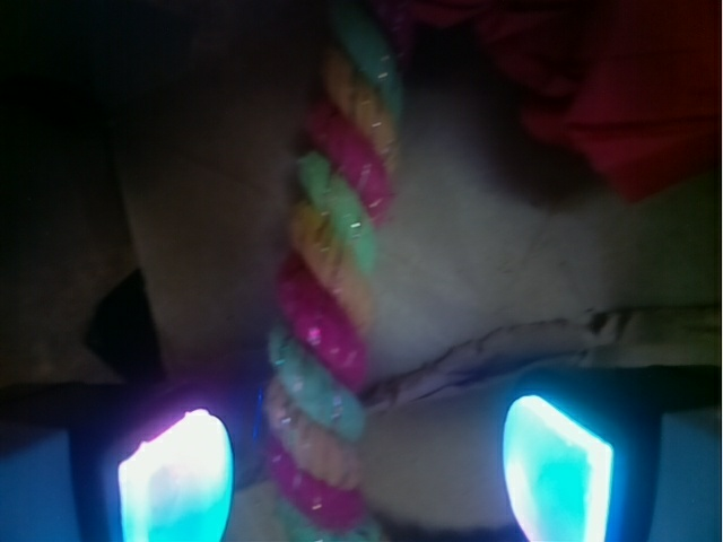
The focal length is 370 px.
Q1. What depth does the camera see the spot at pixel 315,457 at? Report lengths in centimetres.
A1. 6.5cm

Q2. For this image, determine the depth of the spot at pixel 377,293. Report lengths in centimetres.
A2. 8.7cm

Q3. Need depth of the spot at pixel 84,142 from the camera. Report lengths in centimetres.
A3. 8.3cm

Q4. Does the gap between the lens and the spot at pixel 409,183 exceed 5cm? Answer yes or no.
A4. Yes

